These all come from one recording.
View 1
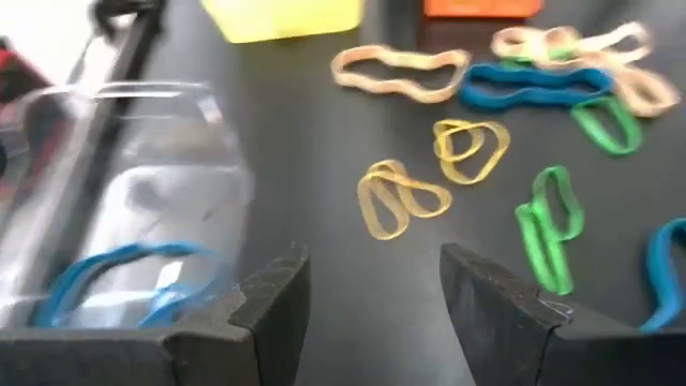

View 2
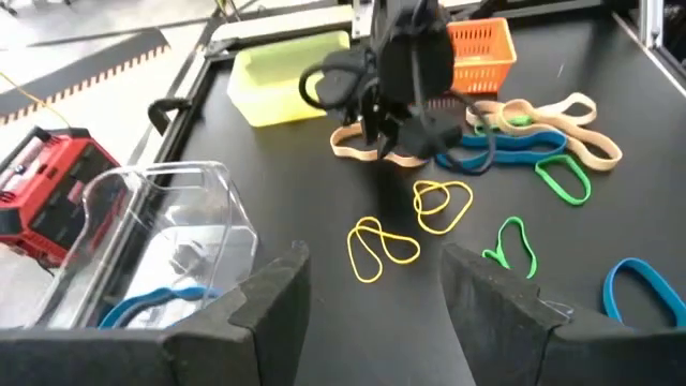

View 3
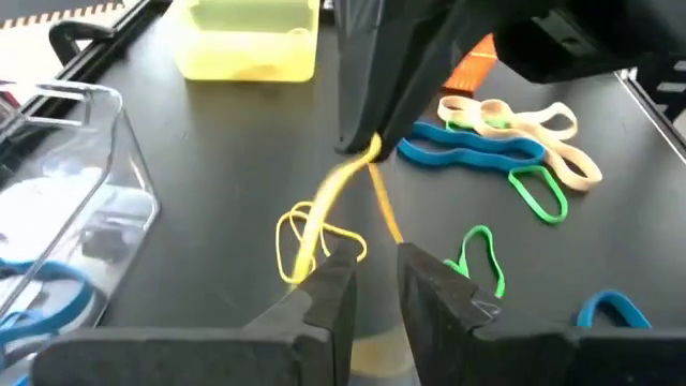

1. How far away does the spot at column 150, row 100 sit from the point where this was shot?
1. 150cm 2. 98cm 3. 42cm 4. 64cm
3
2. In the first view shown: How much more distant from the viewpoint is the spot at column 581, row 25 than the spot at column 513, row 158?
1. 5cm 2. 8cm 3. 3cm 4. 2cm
2
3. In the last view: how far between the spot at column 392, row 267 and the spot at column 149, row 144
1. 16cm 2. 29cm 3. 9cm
2
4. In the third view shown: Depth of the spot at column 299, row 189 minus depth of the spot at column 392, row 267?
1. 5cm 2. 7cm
1
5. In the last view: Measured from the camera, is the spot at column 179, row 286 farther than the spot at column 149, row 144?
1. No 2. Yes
1
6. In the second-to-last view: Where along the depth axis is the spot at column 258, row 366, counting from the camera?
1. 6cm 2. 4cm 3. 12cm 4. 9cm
1
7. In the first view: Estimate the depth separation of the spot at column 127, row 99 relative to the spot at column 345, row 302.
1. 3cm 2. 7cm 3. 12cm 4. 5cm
3
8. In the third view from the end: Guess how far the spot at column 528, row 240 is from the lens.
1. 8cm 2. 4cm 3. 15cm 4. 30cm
4
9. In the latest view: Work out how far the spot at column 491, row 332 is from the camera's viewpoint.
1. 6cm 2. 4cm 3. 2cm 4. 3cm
1
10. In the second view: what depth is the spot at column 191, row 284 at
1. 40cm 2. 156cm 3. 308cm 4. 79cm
1
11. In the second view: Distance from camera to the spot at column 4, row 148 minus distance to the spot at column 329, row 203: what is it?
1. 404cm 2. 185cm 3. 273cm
2
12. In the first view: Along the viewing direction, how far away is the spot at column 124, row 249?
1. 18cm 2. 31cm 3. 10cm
2
